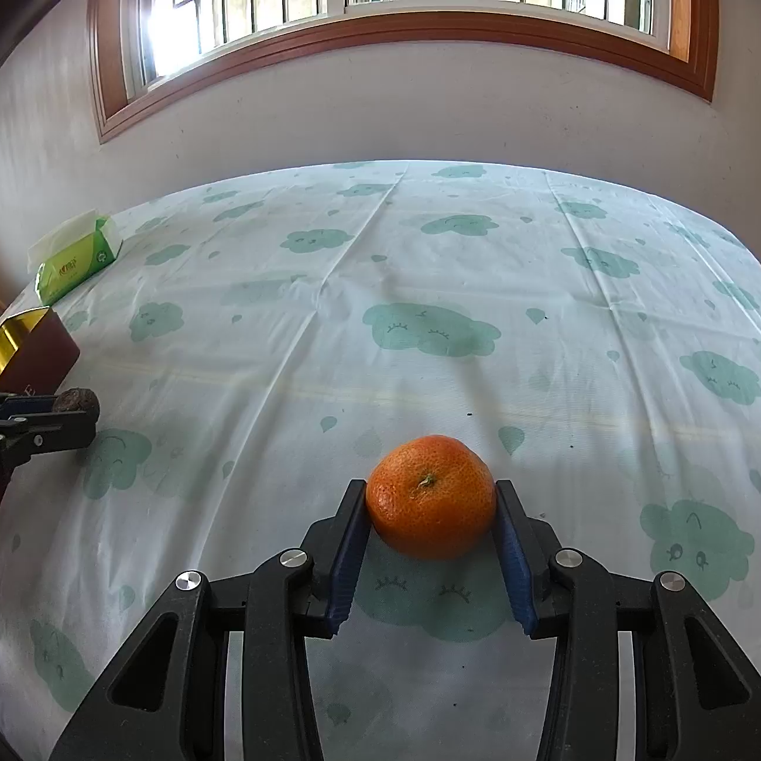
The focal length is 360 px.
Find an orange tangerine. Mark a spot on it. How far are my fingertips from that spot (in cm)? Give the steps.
Where the fingertips would meet: pixel (431, 496), depth ≈ 12.9 cm
Orange tangerine: pixel (431, 496), depth ≈ 9.7 cm
Ahead = object depth − fingertip depth = 9.7 − 12.9 = -3.2 cm
Right of the fingertips ≈ 0.0 cm
Down from the fingertips ≈ -0.9 cm
Total distance = √(ahead² + right² + down²) = √((-3.2)² + 0.0² + (-0.9)²) = 3.3 cm
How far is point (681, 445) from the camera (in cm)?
13.9
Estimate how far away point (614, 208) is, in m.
0.338
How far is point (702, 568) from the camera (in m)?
0.102
